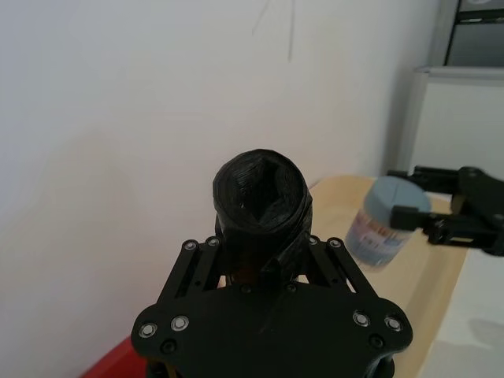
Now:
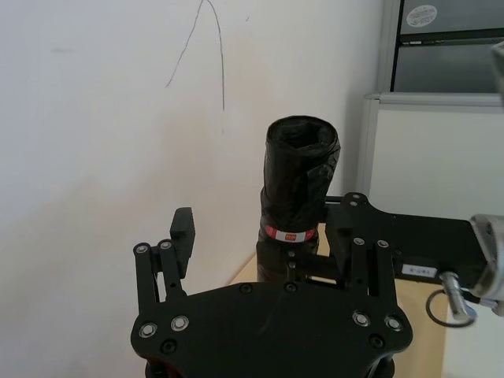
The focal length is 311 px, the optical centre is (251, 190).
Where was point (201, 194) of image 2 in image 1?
[265, 133]
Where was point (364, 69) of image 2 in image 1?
[417, 45]
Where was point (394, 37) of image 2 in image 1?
[453, 14]
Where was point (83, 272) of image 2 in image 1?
[183, 171]
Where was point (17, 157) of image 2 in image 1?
[157, 76]
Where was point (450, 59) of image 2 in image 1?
out of view
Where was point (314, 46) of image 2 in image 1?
[370, 17]
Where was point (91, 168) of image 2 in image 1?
[196, 94]
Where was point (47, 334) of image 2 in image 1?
[160, 209]
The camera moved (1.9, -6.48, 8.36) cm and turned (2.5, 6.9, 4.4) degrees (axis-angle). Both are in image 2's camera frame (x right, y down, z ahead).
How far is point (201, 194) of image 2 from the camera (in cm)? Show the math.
Match in image 1: (265, 133)
Lens distortion: small
Corrected for the turn = (265, 133) rotated by (-2.5, -6.9, -4.4) degrees = (224, 147)
Disparity in y = 147 − 194 = -47 px
Pixels from centre = 147 − 190 = -43 px
Depth = (focal length × move down − pixels from centre × move ahead) ÷ disparity = (311 × (-6.48) − (-43) × 8.36) ÷ (-47) = (-2015.28 − (-359.48)) ÷ (-47) = -1655.8 ÷ (-47) = 35.2 cm
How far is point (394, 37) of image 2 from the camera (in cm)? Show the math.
Match in image 1: (453, 14)
Lens distortion: small
Corrected for the turn = (453, 14) rotated by (-2.5, -6.9, -4.4) degrees = (388, 30)
Disparity in y = 30 − 37 = -7 px, too small to triangulate
Depth by eye ≈ 82.8 cm
